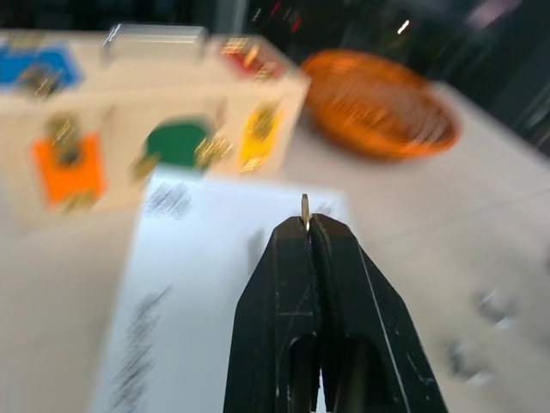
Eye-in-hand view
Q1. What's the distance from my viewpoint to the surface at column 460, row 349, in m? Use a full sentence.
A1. In this image, the depth of the surface at column 460, row 349 is roughly 0.324 metres.

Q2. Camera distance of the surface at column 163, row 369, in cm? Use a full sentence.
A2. The depth of the surface at column 163, row 369 is 11.5 centimetres.

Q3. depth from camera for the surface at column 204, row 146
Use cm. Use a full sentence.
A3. Looking through the camera, the surface at column 204, row 146 is about 36.4 centimetres away.

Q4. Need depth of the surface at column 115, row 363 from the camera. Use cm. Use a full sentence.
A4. The distance between the lens and the surface at column 115, row 363 is 11.2 centimetres.

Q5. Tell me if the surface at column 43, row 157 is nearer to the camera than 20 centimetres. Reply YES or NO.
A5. NO

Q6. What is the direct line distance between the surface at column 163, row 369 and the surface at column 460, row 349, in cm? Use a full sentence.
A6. The real-world distance between the surface at column 163, row 369 and the surface at column 460, row 349 is approximately 31.2 centimetres.

